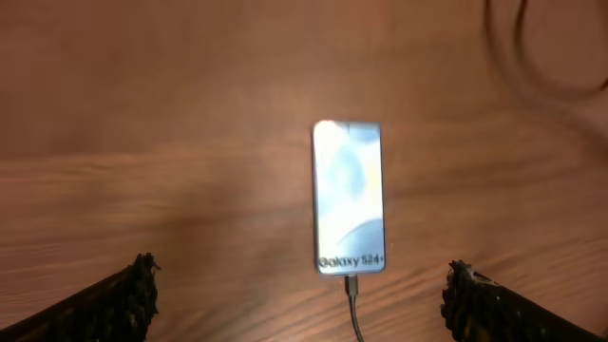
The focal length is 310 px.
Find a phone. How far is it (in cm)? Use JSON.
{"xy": [347, 146], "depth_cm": 33.3}
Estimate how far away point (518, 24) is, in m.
0.391
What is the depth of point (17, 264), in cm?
27.6
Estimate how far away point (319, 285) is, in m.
0.324
